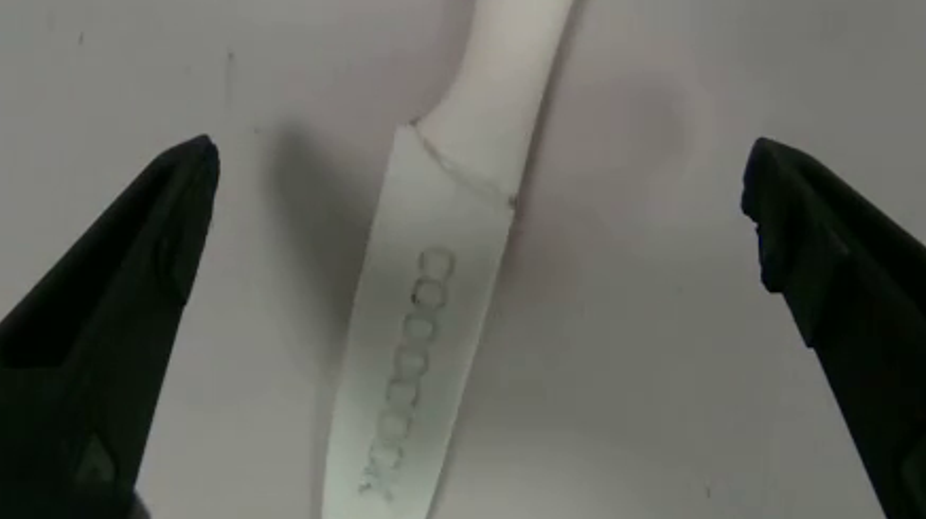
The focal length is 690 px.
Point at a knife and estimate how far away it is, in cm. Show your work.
Position in the image: (456, 157)
Edge pixels: (392, 145), (520, 183)
Size in the image = sqrt((520 - 392)**2 + (183 - 145)**2) = 134 px
Physical size ~ 2.7 cm
Distance from the camera = focal length * physical size / size in the image = 690 * 2.7 / 134 = 13.9 cm
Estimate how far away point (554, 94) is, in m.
0.14
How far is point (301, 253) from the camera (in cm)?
14.9
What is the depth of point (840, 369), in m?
0.09
